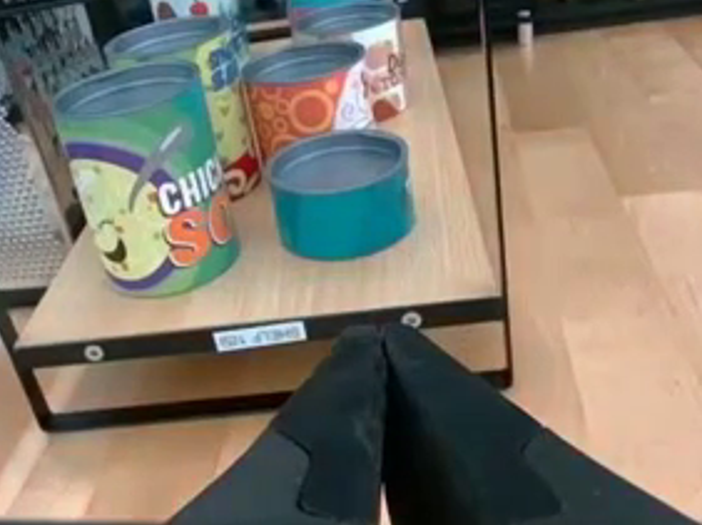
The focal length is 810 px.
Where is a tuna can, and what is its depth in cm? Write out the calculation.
Position in the image: (304, 80)
Edge pixels: (250, 111), (359, 77)
Size in pixels = sqrt((359 - 250)^2 + (111 - 77)^2) = 114 px
True size ≈ 5.8 cm
Distance from the camera = focal length * true size / size in pixels = 810 * 5.8 / 114 = 41.2 cm
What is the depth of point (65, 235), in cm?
43.2
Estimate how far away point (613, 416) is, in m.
0.307
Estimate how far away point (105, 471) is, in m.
0.326
